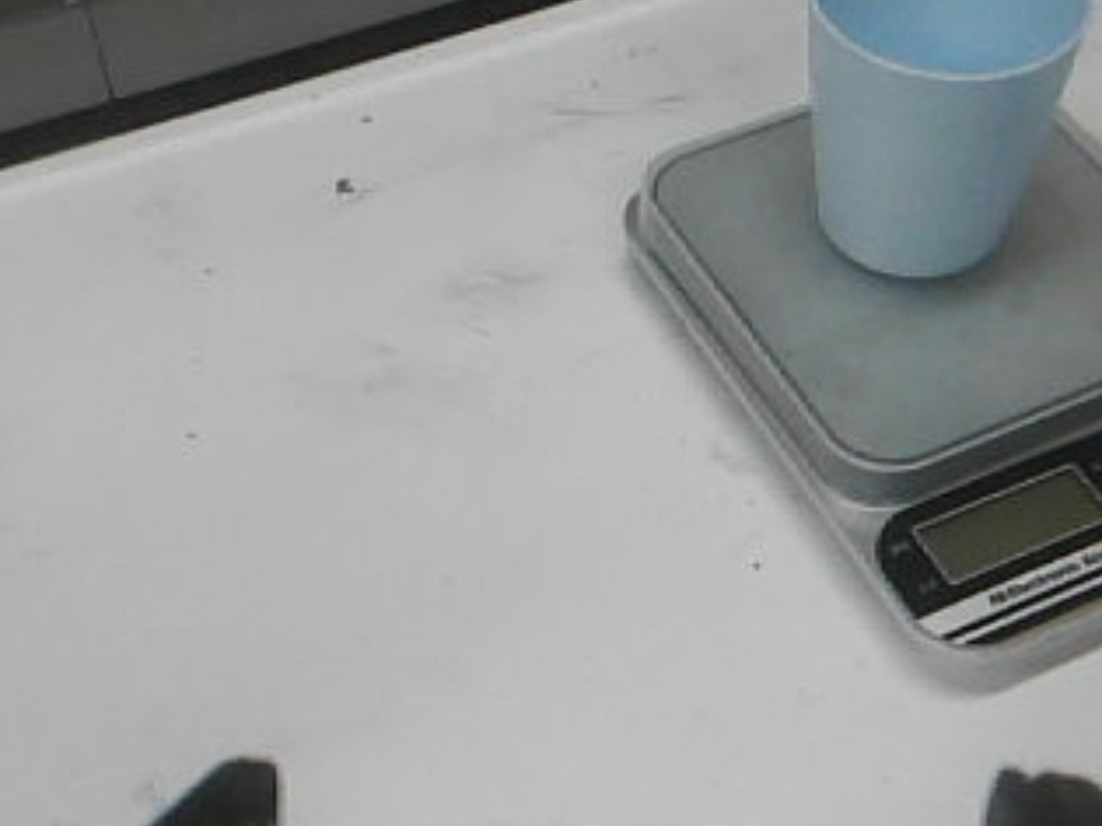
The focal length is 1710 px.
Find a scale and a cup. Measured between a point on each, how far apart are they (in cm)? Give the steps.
Scale: pixel (1051, 446), depth ≈ 48.1 cm
Cup: pixel (949, 8), depth ≈ 48.9 cm
Gap across the image ≈ 12.7 cm
Depth gap = 48.9 − 48.1 = 0.8 cm
Total distance = √(gap across the image² + depth gap²) = √(12.7² + 0.8²) = 12.7 cm
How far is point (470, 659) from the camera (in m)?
0.461
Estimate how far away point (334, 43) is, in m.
0.624
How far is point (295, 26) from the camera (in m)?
0.607
